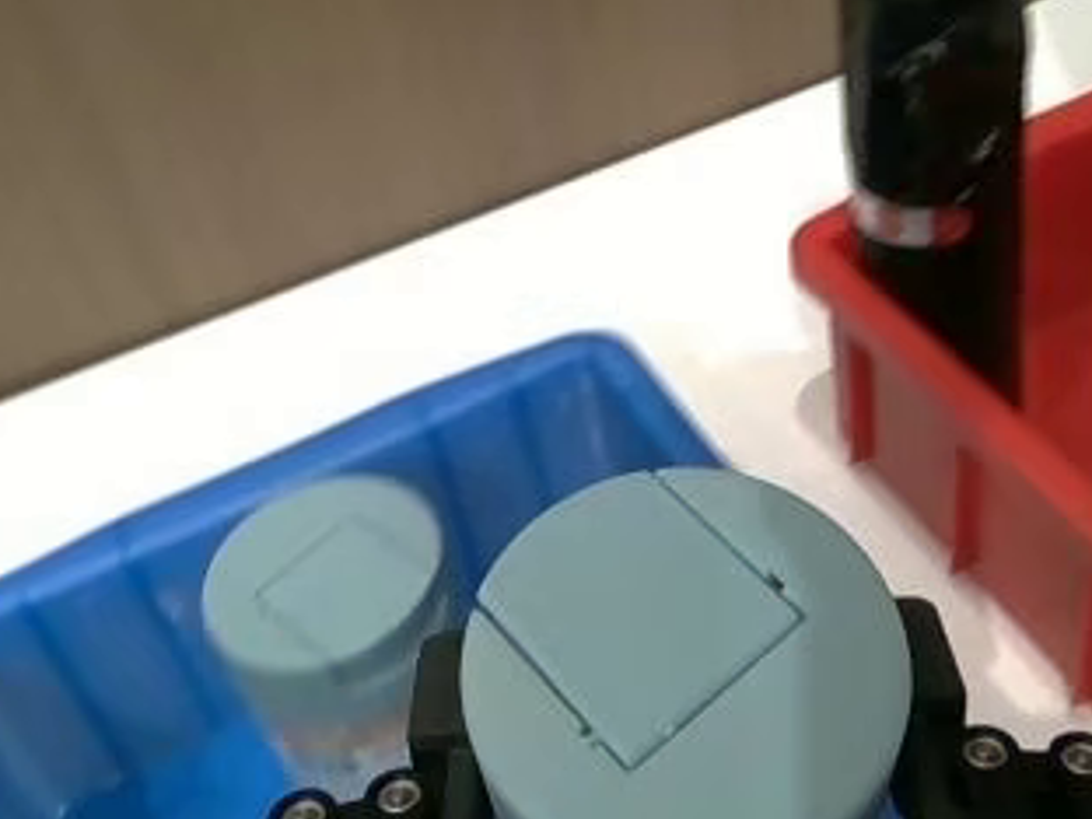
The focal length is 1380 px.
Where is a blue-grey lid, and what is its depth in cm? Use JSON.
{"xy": [684, 649], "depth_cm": 15.5}
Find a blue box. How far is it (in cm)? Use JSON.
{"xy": [85, 782], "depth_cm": 31.8}
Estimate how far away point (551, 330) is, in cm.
45.6
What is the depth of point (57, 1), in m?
0.408
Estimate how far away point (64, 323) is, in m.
0.458
